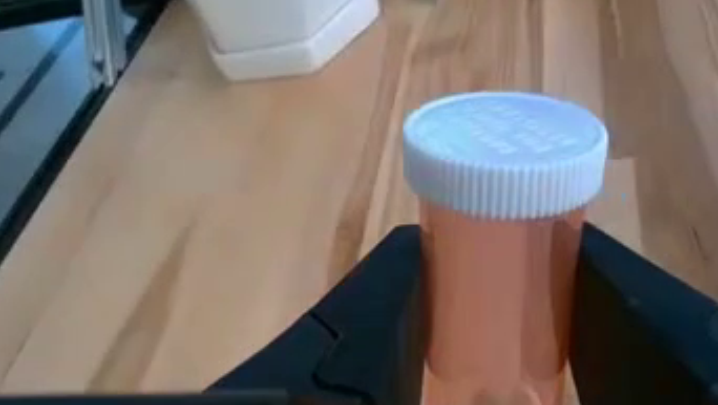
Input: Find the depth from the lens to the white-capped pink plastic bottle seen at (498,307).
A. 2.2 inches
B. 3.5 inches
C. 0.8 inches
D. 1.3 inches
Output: B
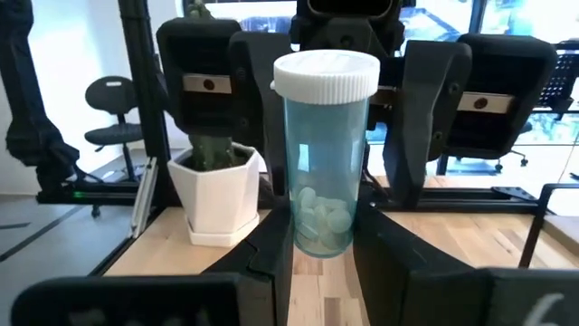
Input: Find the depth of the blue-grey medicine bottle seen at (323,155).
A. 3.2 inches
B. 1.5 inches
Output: A
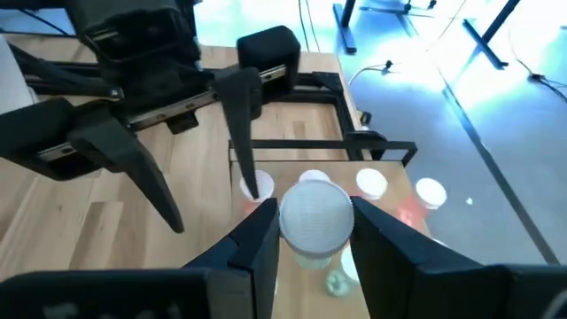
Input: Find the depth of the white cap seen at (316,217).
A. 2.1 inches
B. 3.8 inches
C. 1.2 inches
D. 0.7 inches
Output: B
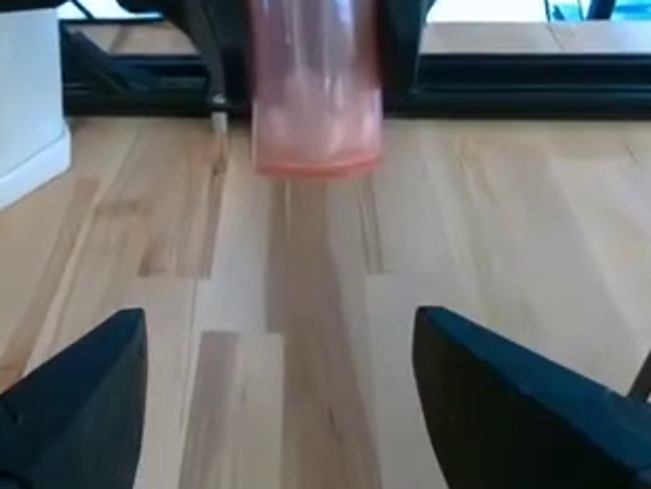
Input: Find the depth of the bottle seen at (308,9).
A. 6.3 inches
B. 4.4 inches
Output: B
